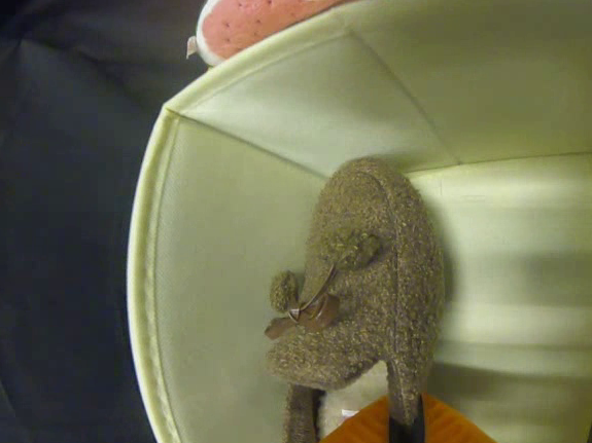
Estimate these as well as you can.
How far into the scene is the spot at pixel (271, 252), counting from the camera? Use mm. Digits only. 187
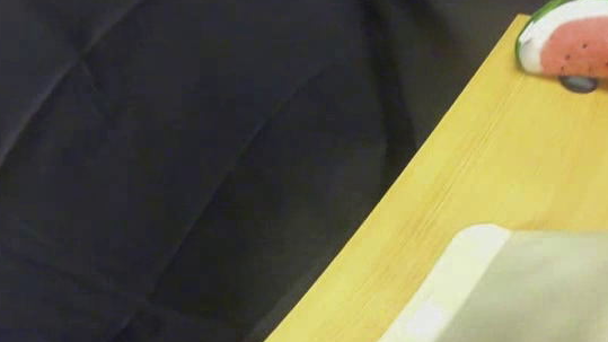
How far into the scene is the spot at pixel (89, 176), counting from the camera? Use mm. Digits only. 529
